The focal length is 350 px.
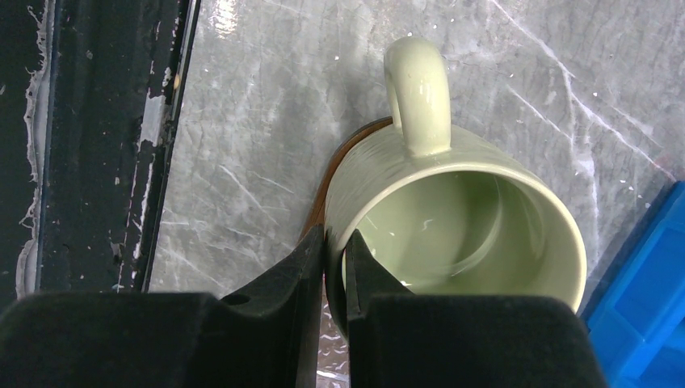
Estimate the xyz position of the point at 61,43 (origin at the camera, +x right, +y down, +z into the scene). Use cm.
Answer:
(-16.0, -8.3, 19.3)

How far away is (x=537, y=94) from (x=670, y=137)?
0.332 ft

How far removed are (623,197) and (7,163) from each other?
1.319ft

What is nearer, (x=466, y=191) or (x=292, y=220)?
(x=466, y=191)

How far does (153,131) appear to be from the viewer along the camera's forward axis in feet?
0.701

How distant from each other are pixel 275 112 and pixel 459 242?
0.432 feet

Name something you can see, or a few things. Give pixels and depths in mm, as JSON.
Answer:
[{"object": "pale green mug", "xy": [461, 203], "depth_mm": 185}]

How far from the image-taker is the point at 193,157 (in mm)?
220

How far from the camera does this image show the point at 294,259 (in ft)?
0.347

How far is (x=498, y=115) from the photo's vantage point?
22.2 centimetres

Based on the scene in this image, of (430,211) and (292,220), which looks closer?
(430,211)

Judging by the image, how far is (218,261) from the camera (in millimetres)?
244

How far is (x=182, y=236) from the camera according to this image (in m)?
0.237

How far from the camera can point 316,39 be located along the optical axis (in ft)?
0.665

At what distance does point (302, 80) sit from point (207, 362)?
0.642ft

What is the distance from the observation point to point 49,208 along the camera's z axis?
22.2 centimetres

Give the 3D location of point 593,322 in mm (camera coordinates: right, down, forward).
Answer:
(183, 97, 260)

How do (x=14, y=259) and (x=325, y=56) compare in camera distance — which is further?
(x=14, y=259)
